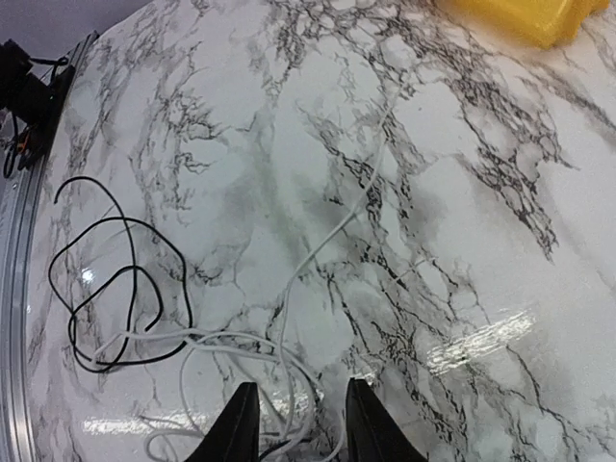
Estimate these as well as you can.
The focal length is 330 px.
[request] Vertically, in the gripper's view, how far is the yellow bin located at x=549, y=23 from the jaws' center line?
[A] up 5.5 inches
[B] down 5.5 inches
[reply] A
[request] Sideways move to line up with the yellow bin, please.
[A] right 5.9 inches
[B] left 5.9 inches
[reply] A
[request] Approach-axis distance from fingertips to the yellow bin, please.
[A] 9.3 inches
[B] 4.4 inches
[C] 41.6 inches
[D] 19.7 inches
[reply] B
